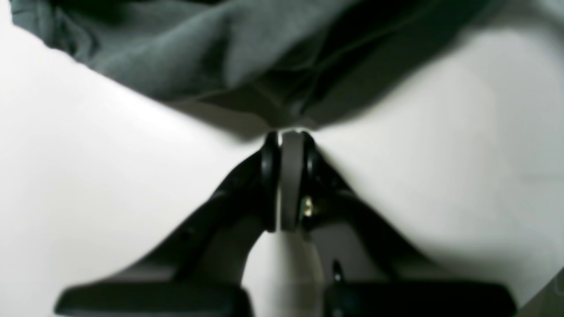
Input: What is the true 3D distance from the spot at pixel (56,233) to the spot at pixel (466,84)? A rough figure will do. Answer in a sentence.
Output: The distance separating the spot at pixel (56,233) and the spot at pixel (466,84) is roughly 25 cm.
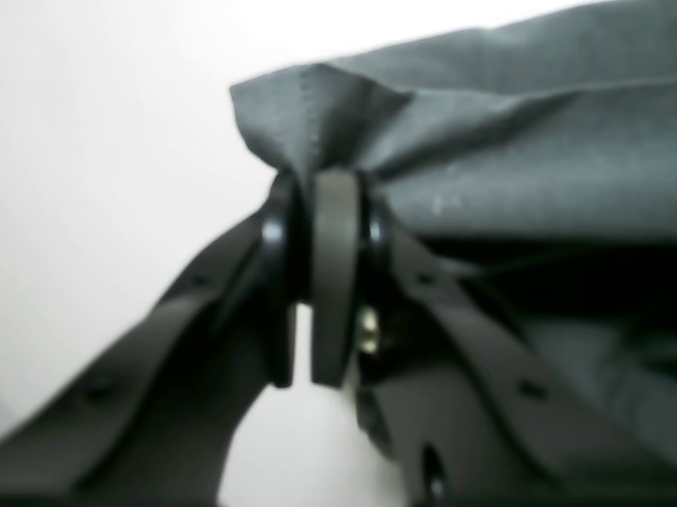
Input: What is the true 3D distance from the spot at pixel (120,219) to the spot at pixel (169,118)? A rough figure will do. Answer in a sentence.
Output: The distance separating the spot at pixel (120,219) and the spot at pixel (169,118) is roughly 5 cm.
